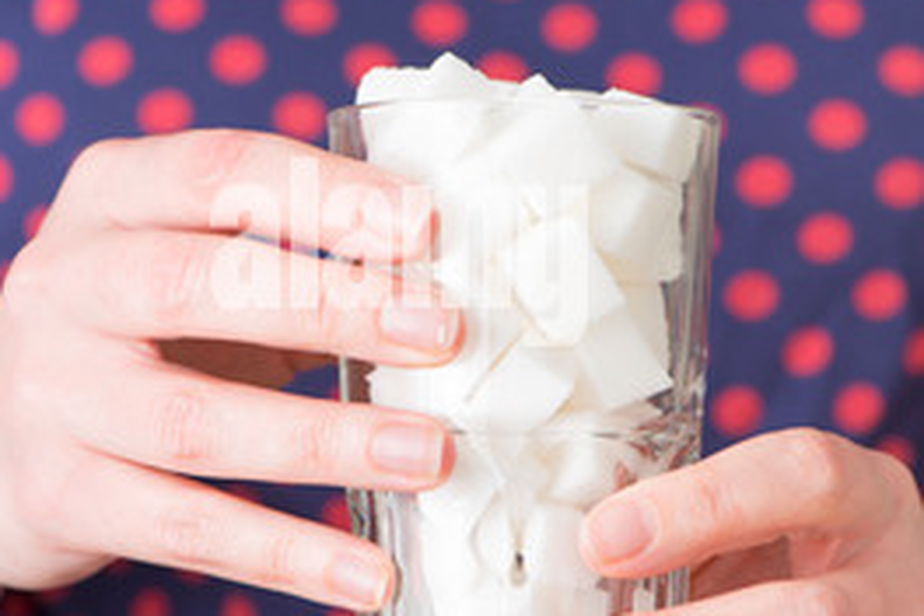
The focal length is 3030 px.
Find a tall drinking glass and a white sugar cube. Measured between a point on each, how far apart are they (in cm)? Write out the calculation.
Tall drinking glass: at (526, 439), depth: about 53.8 cm
White sugar cube: at (561, 278), depth: about 52.8 cm
Gap in the image plane: about 2.9 cm
Depth gap = 53.8 - 52.8 = 1.0 cm
Total distance = sqrt(gap in the image plane^2 + depth gap^2) = sqrt(2.9^2 + 1.0^2) = 3.1 cm
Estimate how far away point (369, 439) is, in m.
0.54
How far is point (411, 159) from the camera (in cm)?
53.2
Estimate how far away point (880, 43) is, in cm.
70.0
